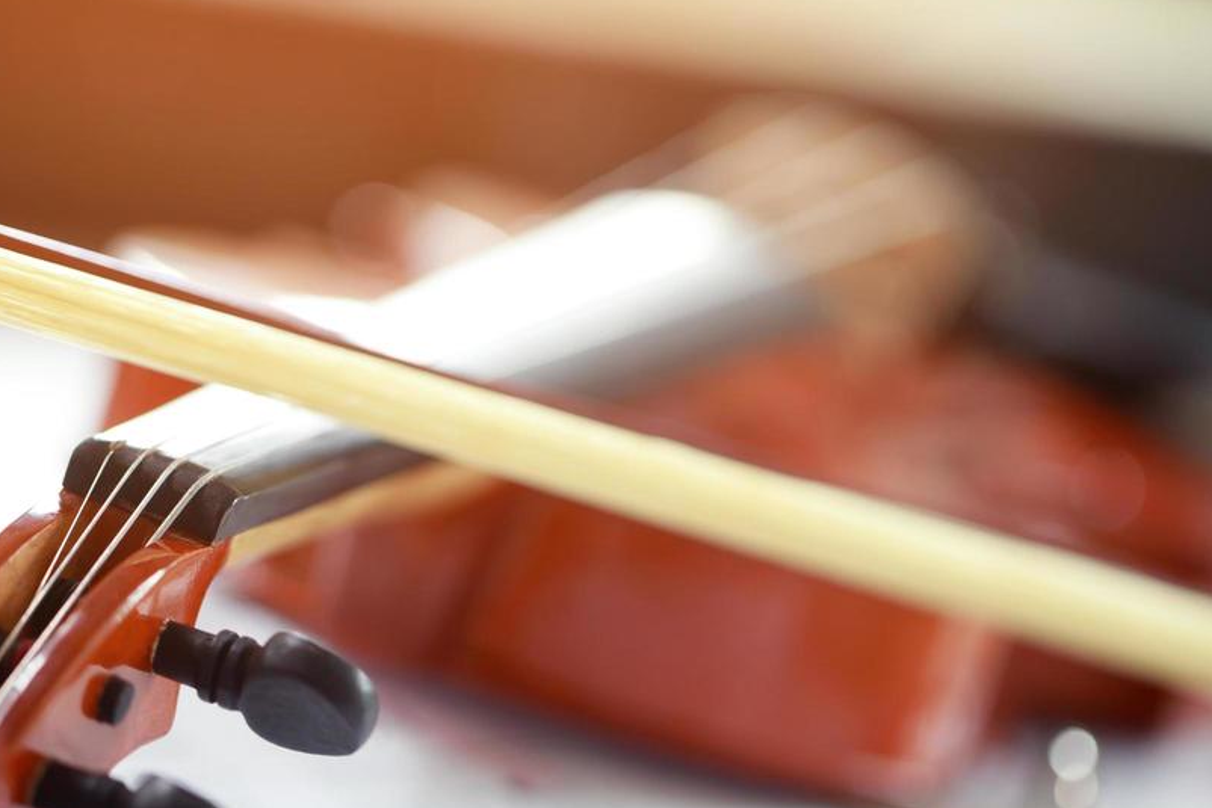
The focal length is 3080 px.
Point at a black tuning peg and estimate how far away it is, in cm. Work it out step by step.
Position in the image: (274, 686)
Edge pixels: (156, 641), (375, 724)
Size in pixels = √((375 − 156)² + (724 − 641)²) = 234 px
Physical size ≈ 1.7 cm
Distance = focal length × physical size / size in pixels = 3080 × 1.7 / 234 = 22.4 cm
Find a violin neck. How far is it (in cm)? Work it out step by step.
Position in the image: (472, 323)
Edge pixels: (85, 497), (771, 243)
Size in pixels = √((771 − 85)² + (497 − 243)²) = 732 px
Physical size ≈ 7.7 cm
Distance = focal length × physical size / size in pixels = 3080 × 7.7 / 732 = 32.4 cm
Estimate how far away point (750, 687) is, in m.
0.30
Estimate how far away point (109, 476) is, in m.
0.23
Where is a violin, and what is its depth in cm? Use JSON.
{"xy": [443, 564], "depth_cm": 30.4}
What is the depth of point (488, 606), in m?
0.30
